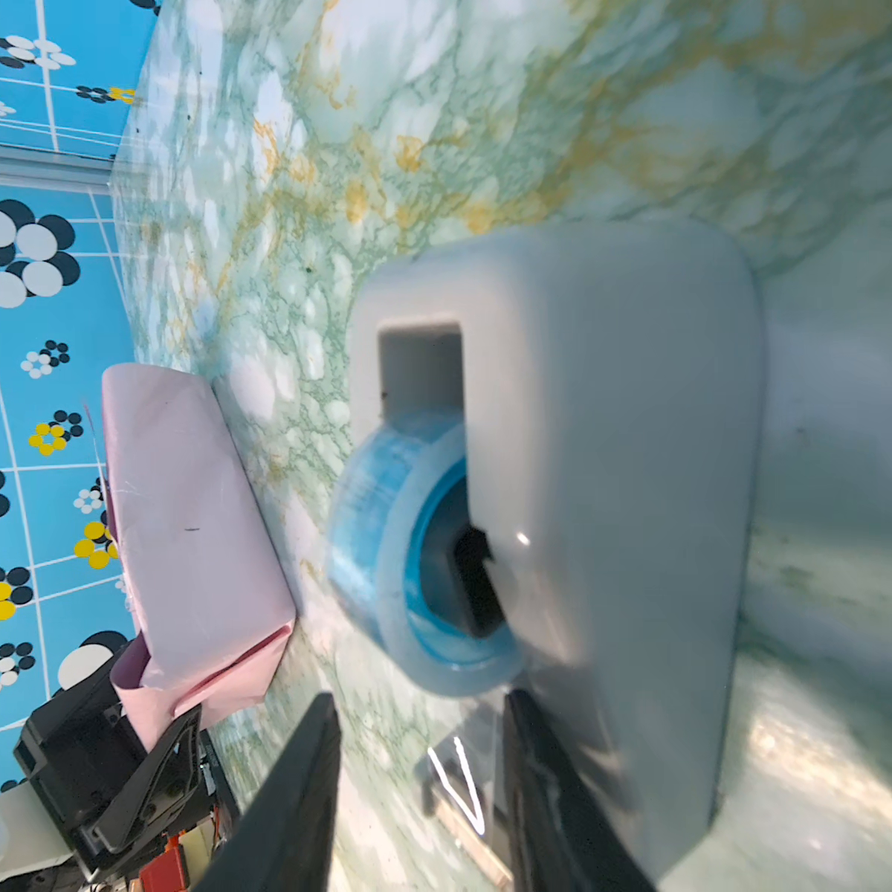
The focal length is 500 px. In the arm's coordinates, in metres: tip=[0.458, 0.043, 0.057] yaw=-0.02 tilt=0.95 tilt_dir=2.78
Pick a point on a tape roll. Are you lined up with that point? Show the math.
Tape roll: pixel (404, 472)
Where the gripper would land if lowered straight down: (573, 625)
Offset right in the picture ≈ 0.010 m (measured parallel to the ground, though from here the point appears left of the landing spot)
Offset up in the picture ≈ 0.049 m
Picture right, in the arm's axes = (cos(yaw), sin(yaw)) = (cos(-0.02), sin(-0.02)) = (1.000, -0.020)
Picture up, in the arm's axes = (-sin(yaw), cos(yaw)) = (0.020, 1.000)
Move = offset right × picture right + offset up × picture up = 0.010 × (1.000, -0.020) + 0.049 × (0.020, 1.000) = (0.011, 0.049) m
New position = tip + move = (0.458, 0.043) + (0.011, 0.049) = (0.469, 0.092) m
Distance to move = √(0.011² + 0.049²) = 0.050 m
Lined up (within 0.02 m)? 0.050 ≥ 0.02, so no
